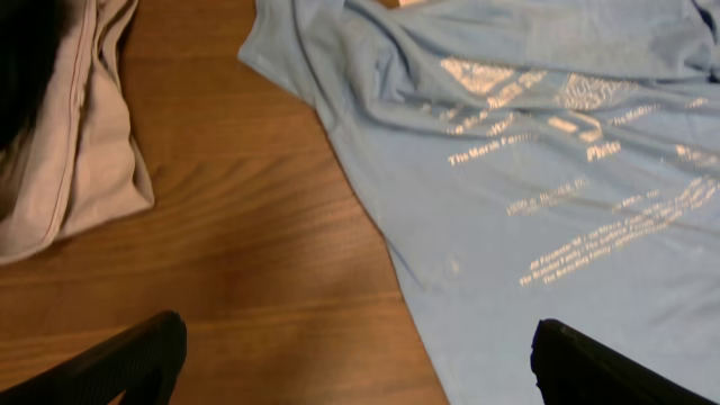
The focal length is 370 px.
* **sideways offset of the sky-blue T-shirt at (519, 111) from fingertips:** 14.5 cm right
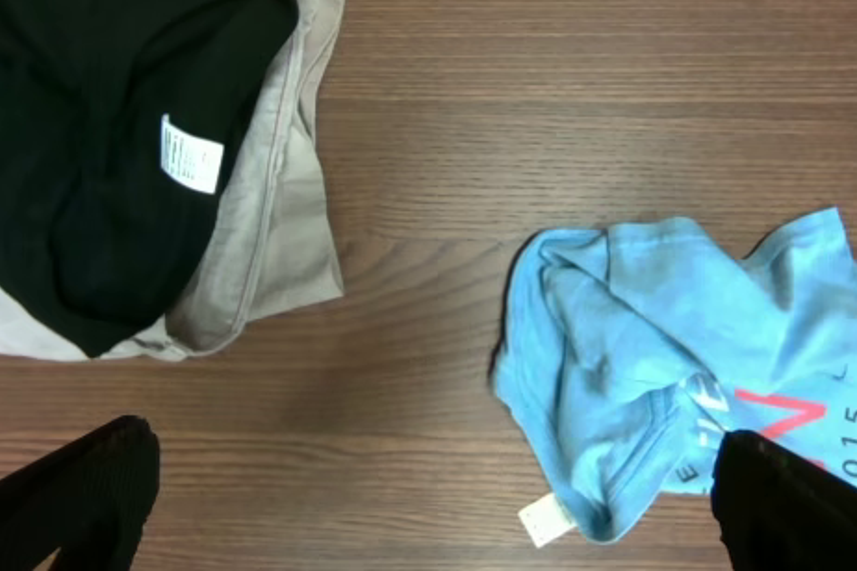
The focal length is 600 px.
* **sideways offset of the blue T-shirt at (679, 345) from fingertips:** 13.8 cm right
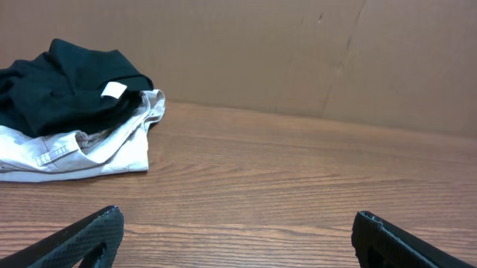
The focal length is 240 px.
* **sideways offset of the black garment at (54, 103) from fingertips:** 22.2 cm left
